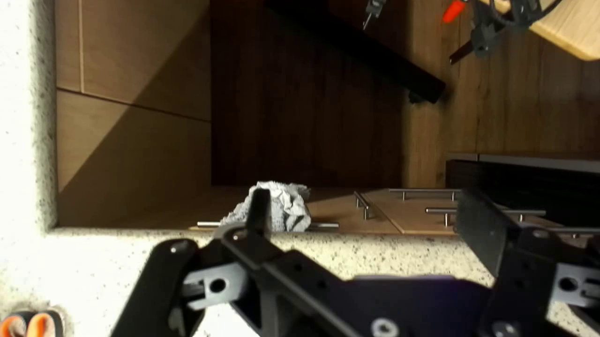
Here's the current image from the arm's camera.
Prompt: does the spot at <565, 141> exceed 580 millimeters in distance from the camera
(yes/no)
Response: yes

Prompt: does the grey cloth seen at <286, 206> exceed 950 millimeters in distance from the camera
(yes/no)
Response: no

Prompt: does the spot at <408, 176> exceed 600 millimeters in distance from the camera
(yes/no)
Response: yes

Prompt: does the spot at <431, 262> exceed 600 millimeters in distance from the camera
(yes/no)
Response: no

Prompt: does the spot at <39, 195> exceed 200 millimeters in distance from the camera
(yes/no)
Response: yes

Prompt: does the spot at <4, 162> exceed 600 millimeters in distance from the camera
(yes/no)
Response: no

